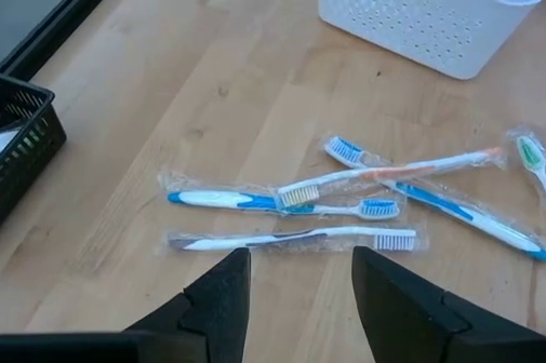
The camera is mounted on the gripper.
> If the items were listed from top to bottom as they appear in the image, would the green toothbrush at (534, 160) come before the white toothbrush at (389, 239)?
yes
> Suppose the picture is reflected across a vertical line. Would the white toothbrush at (389, 239) then sit to the left or right of the green toothbrush at (534, 160)?
right
> If grasping right here misses the green toothbrush at (534, 160), was the gripper too far to the right or left in the camera view?
left
> Which of the white toothbrush at (389, 239) or the green toothbrush at (534, 160) leaves more empty space between itself and the bottom of the image?
the green toothbrush
